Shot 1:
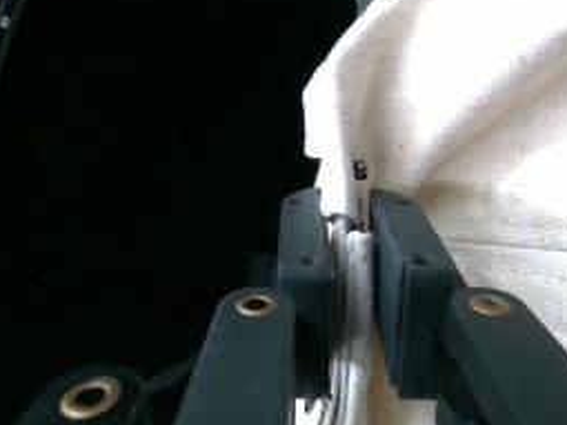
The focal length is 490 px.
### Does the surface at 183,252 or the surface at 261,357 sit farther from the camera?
the surface at 183,252

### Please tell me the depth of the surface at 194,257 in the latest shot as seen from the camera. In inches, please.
47 in

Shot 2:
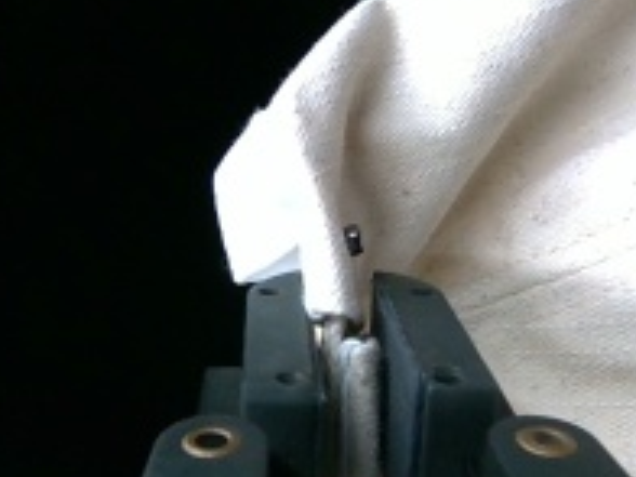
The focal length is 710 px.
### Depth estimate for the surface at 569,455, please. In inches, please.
3 in

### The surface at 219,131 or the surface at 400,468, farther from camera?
the surface at 219,131

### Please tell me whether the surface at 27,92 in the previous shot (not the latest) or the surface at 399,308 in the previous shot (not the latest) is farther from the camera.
the surface at 27,92 in the previous shot (not the latest)

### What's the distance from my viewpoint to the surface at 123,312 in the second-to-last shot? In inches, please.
45 in

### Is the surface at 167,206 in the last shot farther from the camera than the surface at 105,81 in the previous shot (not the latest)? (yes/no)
yes

